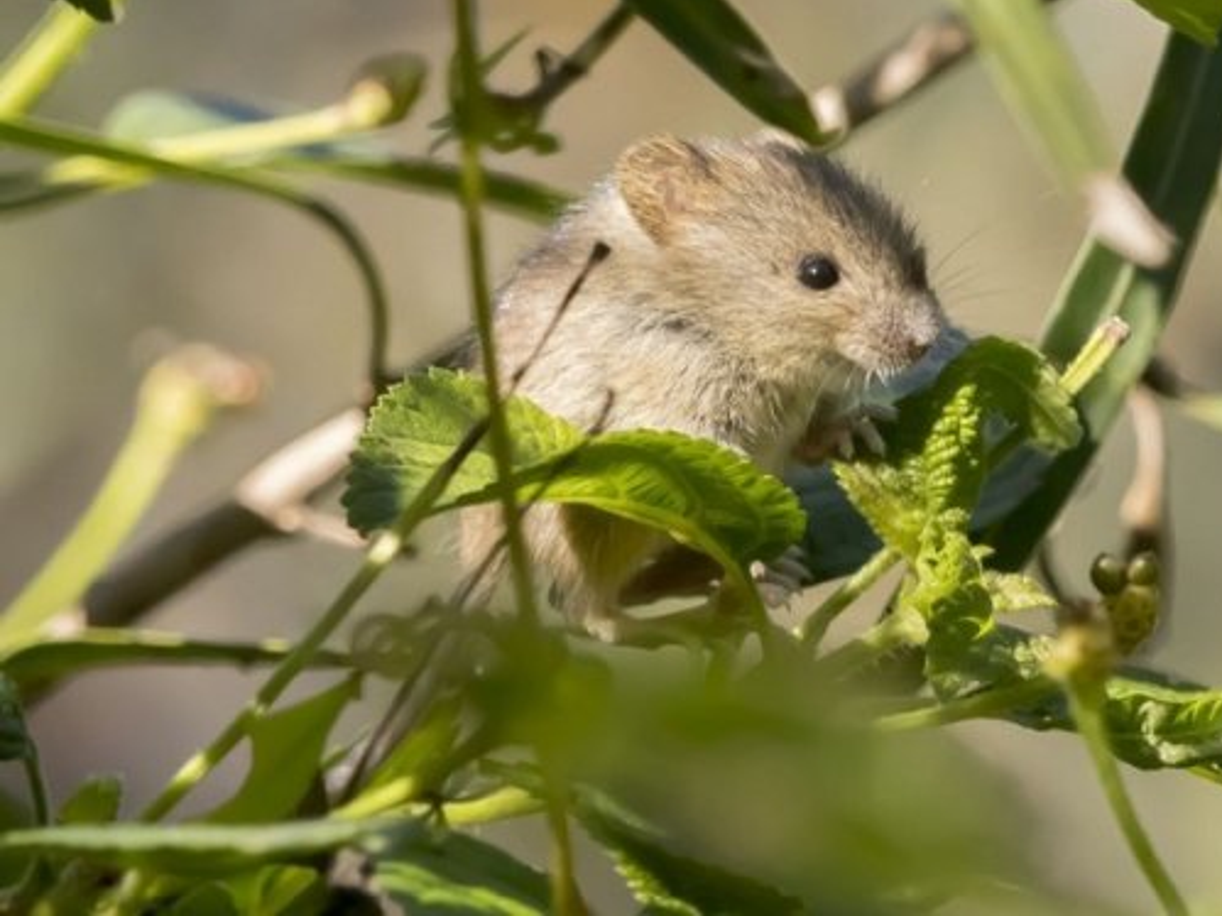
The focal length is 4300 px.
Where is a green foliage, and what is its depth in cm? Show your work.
Location: (569, 469)
Edge pixels: (363, 434), (799, 513)
Apparent size = sqrt((799 - 363)^2 + (513 - 434)^2) = 443 px
Real size ≈ 4.0 cm
Depth = focal length * real size / apparent size = 4300 * 4.0 / 443 = 38.8 cm
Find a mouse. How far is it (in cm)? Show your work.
Location: (704, 341)
Edge pixels: (493, 581), (846, 170)
Apparent size = sqrt((846 - 493)^2 + (581 - 170)^2) = 542 px
Real size ≈ 7.1 cm
Depth = focal length * real size / apparent size = 4300 * 7.1 / 542 = 56.3 cm
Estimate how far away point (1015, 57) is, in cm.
32.8
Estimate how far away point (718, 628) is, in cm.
40.9
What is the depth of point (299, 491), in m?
0.54
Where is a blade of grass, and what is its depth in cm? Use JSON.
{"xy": [1127, 287], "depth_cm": 49.3}
